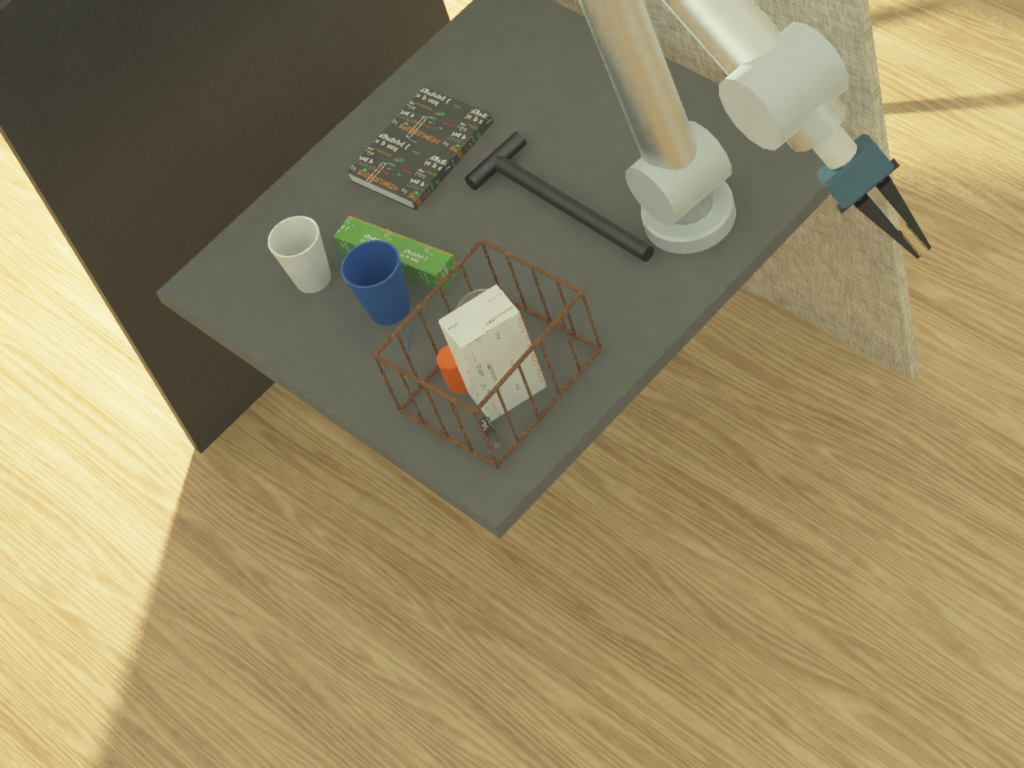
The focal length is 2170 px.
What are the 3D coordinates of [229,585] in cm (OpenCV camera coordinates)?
(-48.7, 34.7, 374.2)

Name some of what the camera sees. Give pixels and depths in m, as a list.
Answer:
- box (410, 251): 3.214 m

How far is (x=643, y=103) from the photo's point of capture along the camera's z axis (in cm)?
296.0

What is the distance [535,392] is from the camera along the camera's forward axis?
305.3 cm

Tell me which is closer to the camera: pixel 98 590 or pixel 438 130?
pixel 438 130

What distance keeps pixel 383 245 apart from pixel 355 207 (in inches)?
8.51

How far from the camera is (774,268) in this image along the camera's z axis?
12.237 feet

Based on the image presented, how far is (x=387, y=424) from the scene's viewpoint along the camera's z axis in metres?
3.085

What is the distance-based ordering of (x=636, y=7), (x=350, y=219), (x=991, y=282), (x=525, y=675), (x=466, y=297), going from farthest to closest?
(x=991, y=282) > (x=525, y=675) > (x=350, y=219) > (x=466, y=297) > (x=636, y=7)

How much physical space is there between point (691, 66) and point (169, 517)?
123.5 cm

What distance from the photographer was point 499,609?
3589mm

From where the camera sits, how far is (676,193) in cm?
304.2

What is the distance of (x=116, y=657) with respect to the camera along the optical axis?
370.8 cm

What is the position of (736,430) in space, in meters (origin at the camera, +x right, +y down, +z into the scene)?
(0.381, 0.079, 3.690)

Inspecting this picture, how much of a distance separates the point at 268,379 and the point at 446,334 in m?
1.080

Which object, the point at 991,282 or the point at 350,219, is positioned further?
the point at 991,282

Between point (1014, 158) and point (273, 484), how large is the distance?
4.748 feet

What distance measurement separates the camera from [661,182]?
3036 mm
